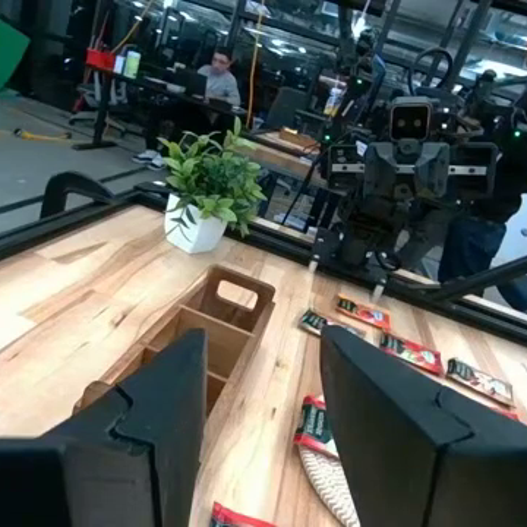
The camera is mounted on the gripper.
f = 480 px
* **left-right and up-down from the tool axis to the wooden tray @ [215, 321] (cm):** left by 1.8 and down by 12.1
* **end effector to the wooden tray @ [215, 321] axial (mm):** 264
